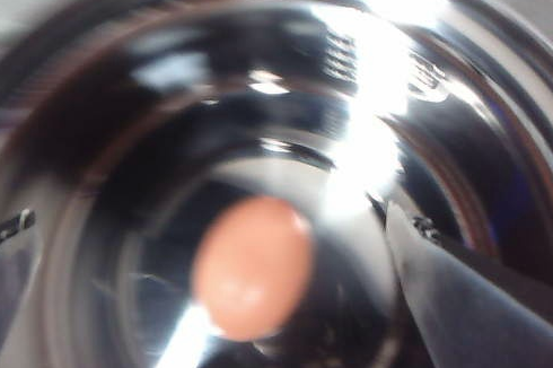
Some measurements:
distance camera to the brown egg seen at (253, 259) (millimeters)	197
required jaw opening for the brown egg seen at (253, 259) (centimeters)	5.3
